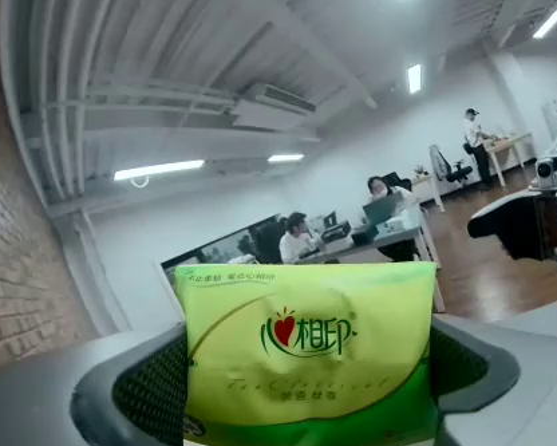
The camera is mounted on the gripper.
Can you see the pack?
yes
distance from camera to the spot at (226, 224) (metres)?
4.480 m
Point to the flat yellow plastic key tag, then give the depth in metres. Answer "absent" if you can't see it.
absent
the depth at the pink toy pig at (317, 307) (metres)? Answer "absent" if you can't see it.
absent
